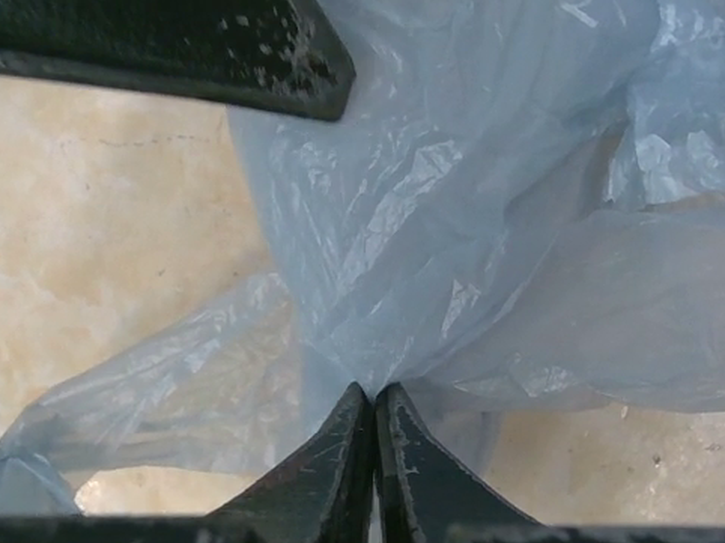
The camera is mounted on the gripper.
jaw tips to the bag at (x=658, y=181) forward along the gripper's axis = 61 millimeters
L/R of the bag at (x=658, y=181) w.r.t. gripper = right
